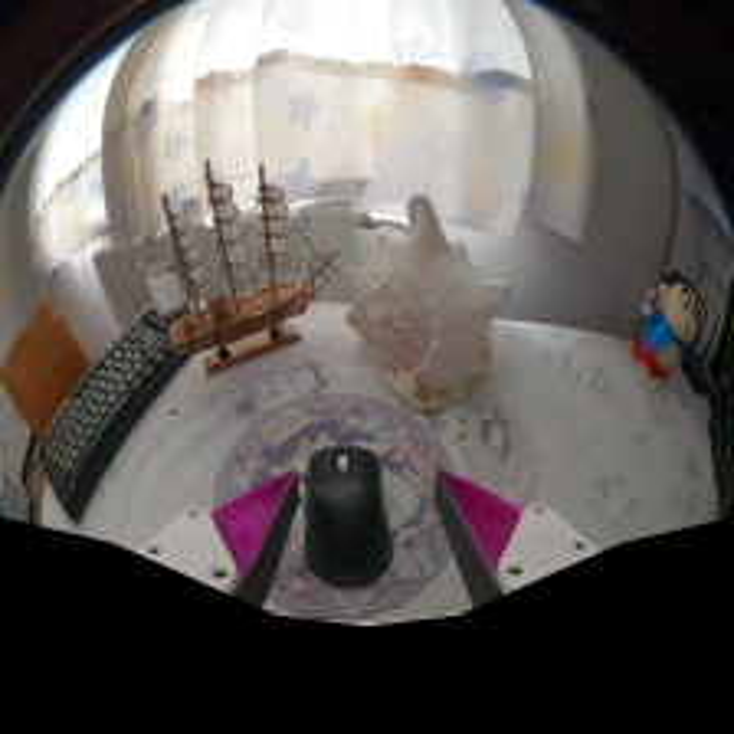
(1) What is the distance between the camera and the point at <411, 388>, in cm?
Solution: ~29.9 cm
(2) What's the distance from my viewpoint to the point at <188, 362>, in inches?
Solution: ~13.1 in
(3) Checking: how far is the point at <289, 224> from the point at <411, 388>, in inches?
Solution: ~8.3 in
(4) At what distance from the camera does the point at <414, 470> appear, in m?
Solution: ~0.248 m
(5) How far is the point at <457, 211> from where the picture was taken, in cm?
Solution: ~44.4 cm
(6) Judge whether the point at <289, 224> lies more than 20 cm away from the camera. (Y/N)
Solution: Y
